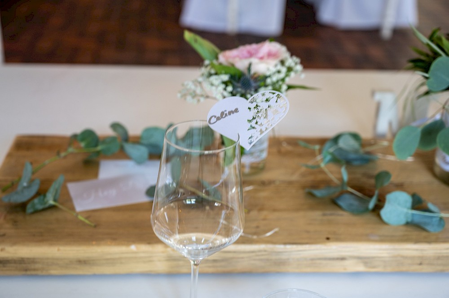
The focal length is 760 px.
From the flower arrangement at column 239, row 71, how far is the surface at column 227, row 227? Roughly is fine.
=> 23 cm
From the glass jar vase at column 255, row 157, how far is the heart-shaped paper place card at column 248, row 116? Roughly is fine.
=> 22 cm
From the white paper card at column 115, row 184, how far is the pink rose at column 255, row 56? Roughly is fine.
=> 21 cm
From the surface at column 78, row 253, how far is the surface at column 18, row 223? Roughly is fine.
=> 8 cm
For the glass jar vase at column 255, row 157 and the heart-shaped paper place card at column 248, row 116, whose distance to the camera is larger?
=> the glass jar vase
